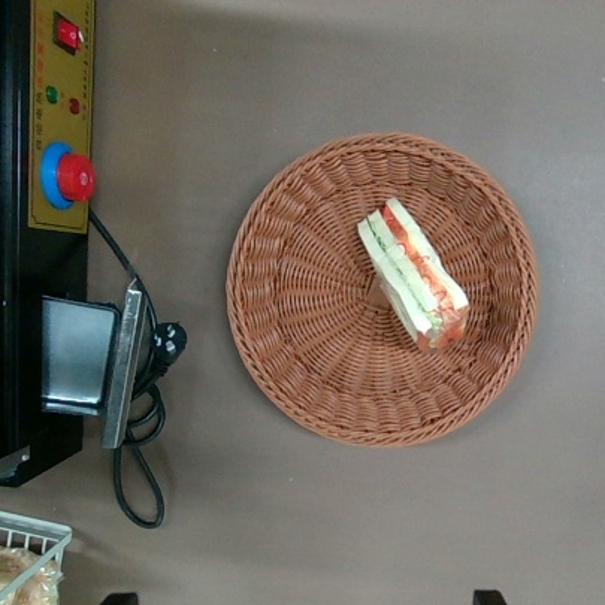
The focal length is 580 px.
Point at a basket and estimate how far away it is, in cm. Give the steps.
Pixel: (324, 344)
Opposite edges: (227, 290), (537, 290)
Span in the image = 537 - 227 = 310 px
Actual span: about 28.9 cm
Depth = focal length * actual span / span in the image = 580 * 28.9 / 310 = 54.1 cm
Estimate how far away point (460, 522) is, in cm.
63.0
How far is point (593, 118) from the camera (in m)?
0.566
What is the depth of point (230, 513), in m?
0.632
